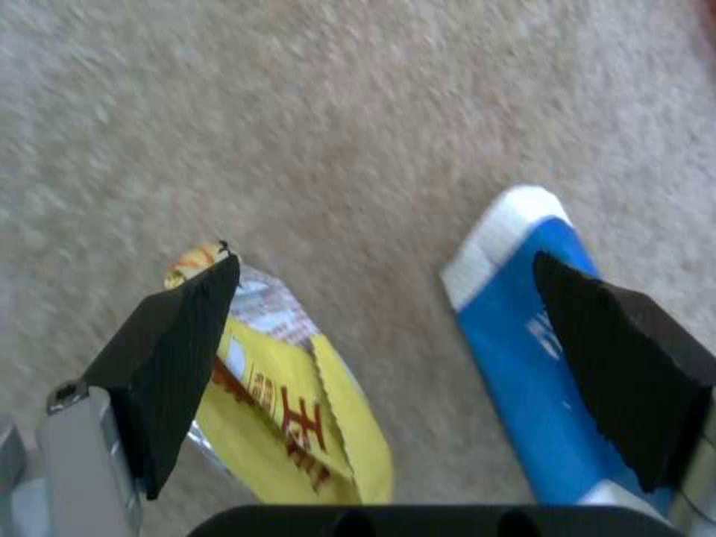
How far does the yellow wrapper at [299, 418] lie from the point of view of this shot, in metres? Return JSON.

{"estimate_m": 0.124}

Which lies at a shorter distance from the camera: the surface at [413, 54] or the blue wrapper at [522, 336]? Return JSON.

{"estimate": "blue wrapper at [522, 336]"}

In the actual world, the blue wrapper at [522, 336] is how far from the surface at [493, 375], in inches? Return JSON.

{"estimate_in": 0.8}

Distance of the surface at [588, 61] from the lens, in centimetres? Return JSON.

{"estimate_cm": 21.0}

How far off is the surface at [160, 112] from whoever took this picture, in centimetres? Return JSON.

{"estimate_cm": 15.6}

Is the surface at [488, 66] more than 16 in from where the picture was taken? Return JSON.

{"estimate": false}

